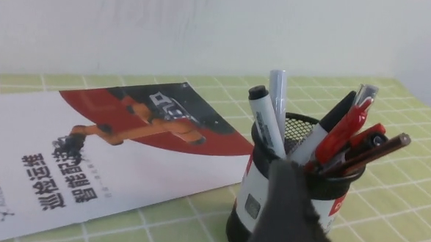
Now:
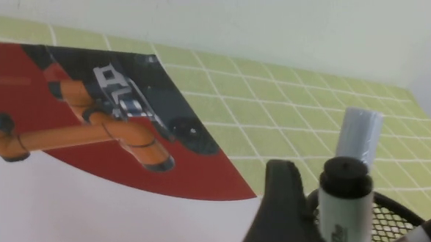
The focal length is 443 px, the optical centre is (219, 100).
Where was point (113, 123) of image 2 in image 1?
[166, 123]
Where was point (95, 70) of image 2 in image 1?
[151, 96]
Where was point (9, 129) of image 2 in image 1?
[110, 131]
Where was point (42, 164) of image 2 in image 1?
[131, 145]
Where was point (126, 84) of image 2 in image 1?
[170, 101]
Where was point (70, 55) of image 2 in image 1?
[134, 90]
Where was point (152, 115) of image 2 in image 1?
[189, 116]
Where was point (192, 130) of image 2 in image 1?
[216, 122]
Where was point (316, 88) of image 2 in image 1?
[310, 87]
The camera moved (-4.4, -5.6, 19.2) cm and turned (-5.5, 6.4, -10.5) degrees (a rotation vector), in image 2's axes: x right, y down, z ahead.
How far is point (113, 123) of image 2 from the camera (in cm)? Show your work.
In image 1: (166, 123)
Lens distortion: small
With the camera's turn undone = (166, 123) rotated by (5.5, -6.4, 10.5) degrees = (116, 66)
Disparity in y = 66 - 123 = -57 px
Pixels from centre = 66 - 100 = -34 px
Depth = (focal length * move down - pixels from centre * move ahead) / disparity = (443 * (-5.6) - (-34) * 19.2) / (-57) = (-2480.8 - (-652.8)) / (-57) = -1828 / (-57) = 32.1 cm
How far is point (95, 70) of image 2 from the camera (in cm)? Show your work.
In image 1: (151, 96)
Lens distortion: small
With the camera's turn undone = (151, 96) rotated by (5.5, -6.4, 10.5) degrees = (105, 36)
Disparity in y = 36 - 70 = -34 px
Pixels from centre = 36 - 100 = -64 px
Depth = (focal length * move down - pixels from centre * move ahead) / disparity = (443 * (-5.6) - (-64) * 19.2) / (-34) = (-2480.8 - (-1228.8)) / (-34) = -1252 / (-34) = 36.8 cm
